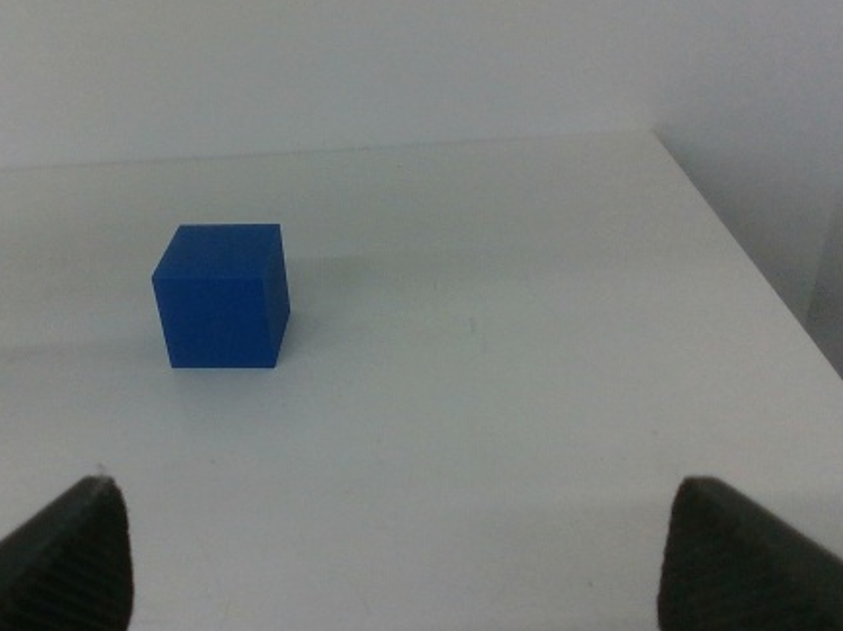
Figure out whether the blue cube at column 220, row 279 lies left or right of the hand.
Answer: left
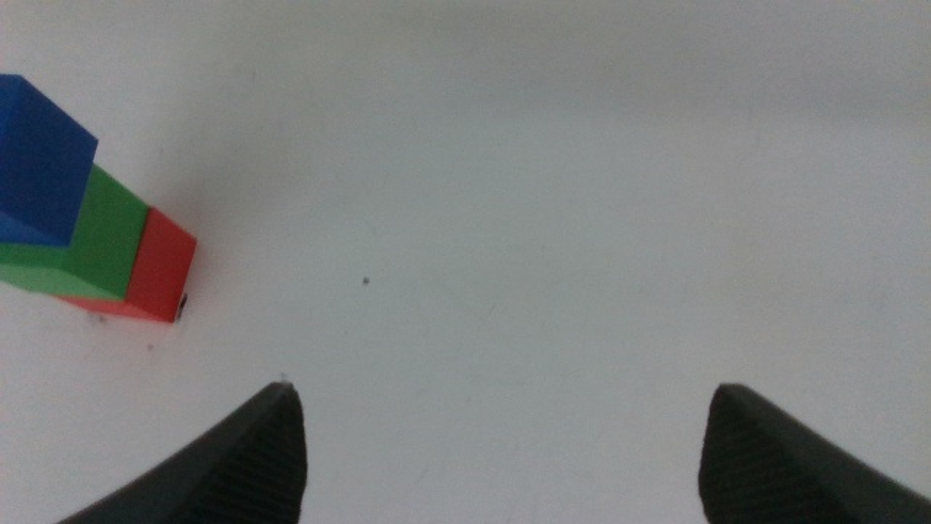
Figure out whether the blue cube at column 47, row 144 lies left or right of the hand.
Answer: left
